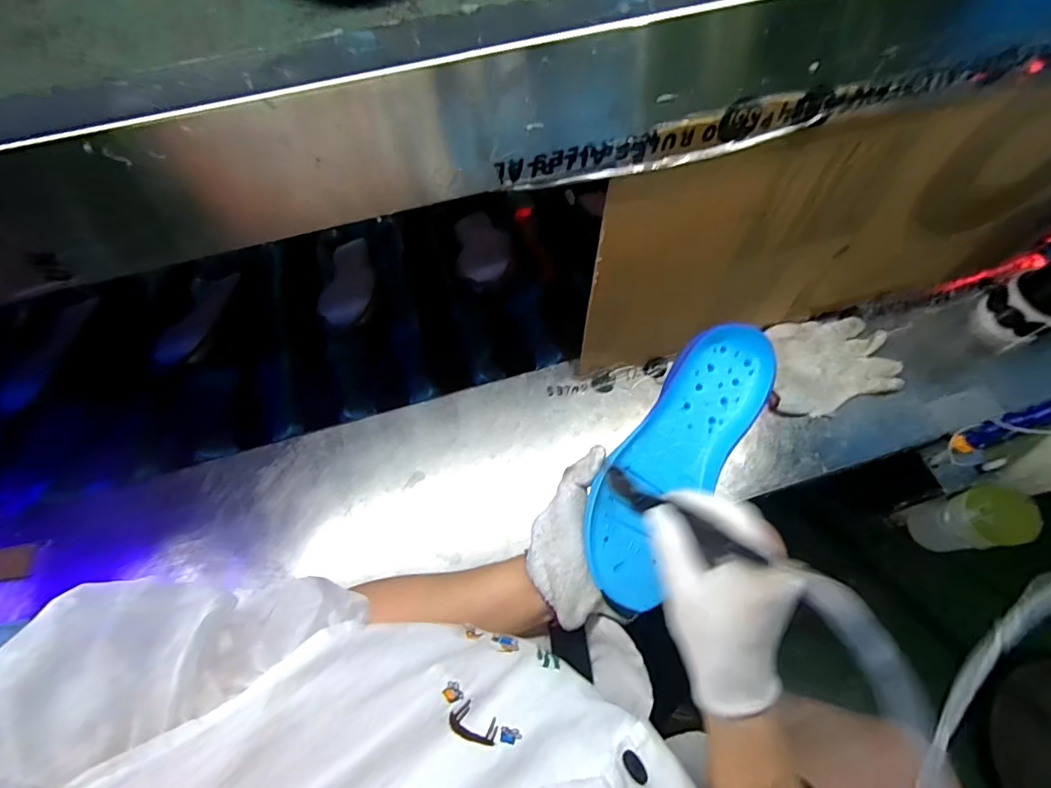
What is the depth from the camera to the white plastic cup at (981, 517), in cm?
65.3
